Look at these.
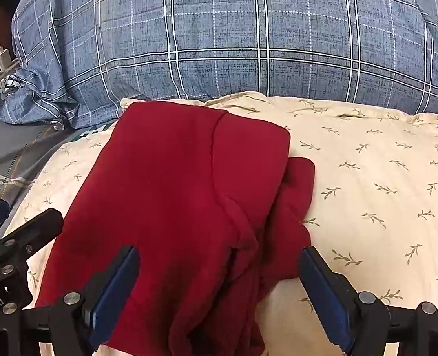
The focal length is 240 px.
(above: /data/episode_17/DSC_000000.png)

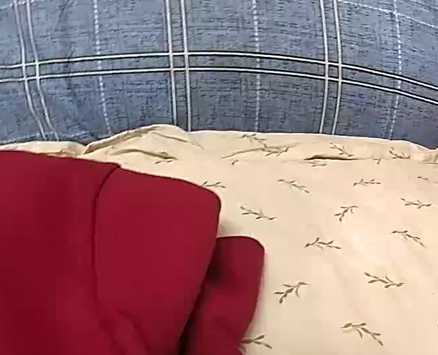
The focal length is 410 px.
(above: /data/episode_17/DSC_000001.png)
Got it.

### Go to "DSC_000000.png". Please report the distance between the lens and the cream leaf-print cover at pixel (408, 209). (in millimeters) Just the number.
190

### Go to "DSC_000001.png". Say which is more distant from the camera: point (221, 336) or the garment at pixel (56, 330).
point (221, 336)

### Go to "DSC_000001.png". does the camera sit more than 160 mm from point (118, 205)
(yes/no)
Yes

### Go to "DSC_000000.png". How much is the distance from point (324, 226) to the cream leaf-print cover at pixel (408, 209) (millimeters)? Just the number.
99

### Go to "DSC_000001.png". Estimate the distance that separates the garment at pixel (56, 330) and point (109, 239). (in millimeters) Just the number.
60

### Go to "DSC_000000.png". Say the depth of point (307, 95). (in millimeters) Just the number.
376

